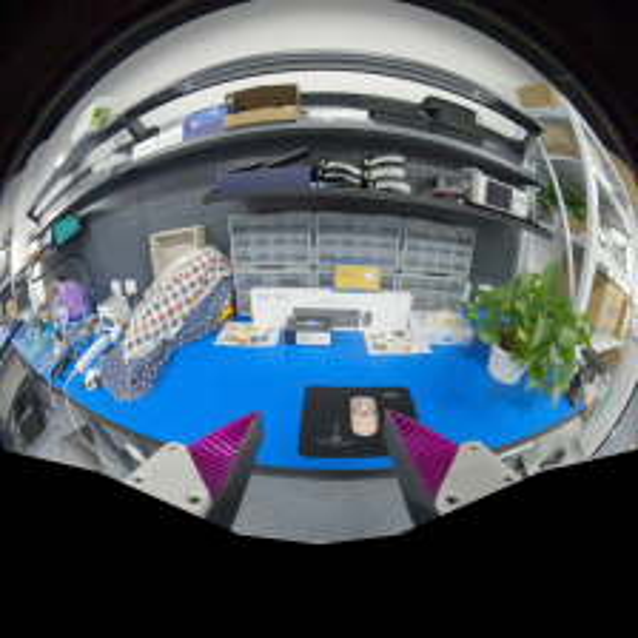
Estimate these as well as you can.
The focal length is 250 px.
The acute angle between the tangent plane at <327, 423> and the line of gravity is 90 deg.
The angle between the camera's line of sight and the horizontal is 27 deg.
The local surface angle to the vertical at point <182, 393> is 90 deg.
